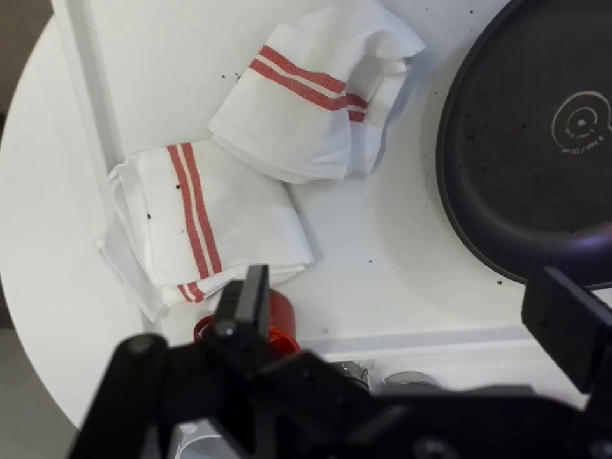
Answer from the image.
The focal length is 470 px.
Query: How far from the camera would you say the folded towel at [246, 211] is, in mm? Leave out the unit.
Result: 487
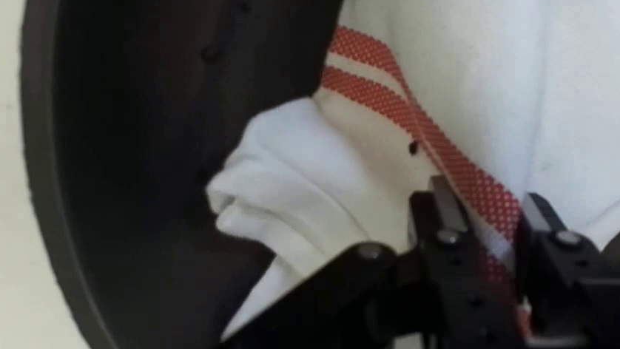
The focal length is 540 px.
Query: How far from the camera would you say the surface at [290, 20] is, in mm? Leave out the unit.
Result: 187
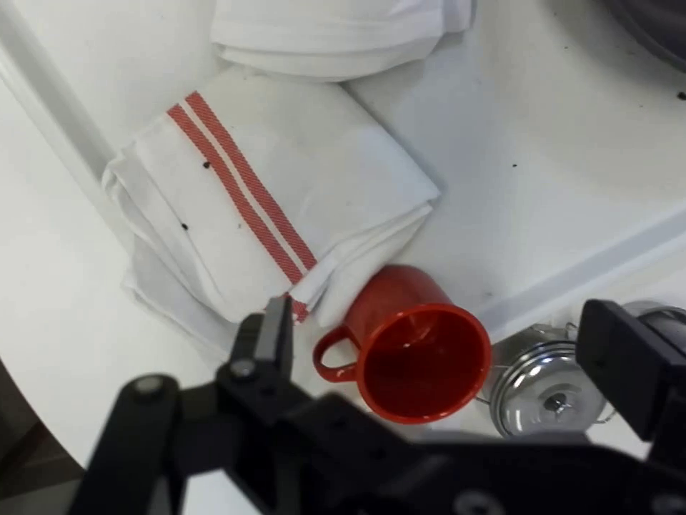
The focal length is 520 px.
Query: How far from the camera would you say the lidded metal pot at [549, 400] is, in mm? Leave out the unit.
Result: 425
